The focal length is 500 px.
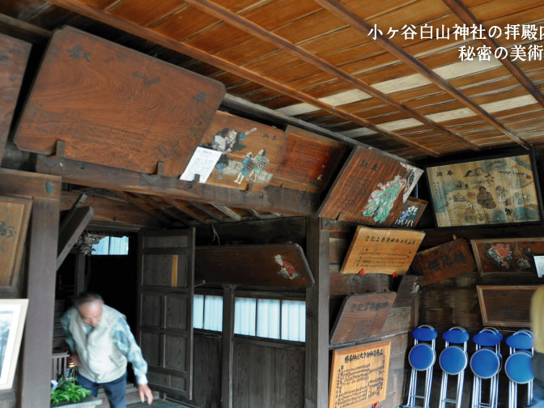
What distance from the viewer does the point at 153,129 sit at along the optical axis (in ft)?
11.4

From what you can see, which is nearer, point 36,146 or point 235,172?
point 36,146

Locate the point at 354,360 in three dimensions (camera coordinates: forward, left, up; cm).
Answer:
(557, -92, -176)

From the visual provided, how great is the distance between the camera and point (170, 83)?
325 cm

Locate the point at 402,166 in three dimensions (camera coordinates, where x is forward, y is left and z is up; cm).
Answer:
(566, -150, 43)

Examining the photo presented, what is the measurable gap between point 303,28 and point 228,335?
4.25 metres

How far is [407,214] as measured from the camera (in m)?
6.41

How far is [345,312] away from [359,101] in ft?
7.79

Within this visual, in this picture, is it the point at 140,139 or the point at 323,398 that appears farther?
the point at 323,398

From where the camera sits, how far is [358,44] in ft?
10.1

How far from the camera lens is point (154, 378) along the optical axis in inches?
253

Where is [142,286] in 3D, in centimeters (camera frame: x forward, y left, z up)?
(669, 174, -111)

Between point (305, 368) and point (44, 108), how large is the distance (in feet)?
11.9

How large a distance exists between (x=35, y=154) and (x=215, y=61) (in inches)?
51.1

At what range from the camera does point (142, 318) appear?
671 cm

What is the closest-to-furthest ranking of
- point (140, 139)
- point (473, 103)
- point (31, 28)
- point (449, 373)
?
1. point (31, 28)
2. point (140, 139)
3. point (473, 103)
4. point (449, 373)

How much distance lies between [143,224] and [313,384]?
10.5 ft

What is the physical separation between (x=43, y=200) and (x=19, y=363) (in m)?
1.00

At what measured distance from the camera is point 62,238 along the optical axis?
3624 mm

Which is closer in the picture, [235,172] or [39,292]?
[39,292]

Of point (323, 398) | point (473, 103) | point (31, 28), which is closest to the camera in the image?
point (31, 28)

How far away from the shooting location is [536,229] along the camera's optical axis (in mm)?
5912

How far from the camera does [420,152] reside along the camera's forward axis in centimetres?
602
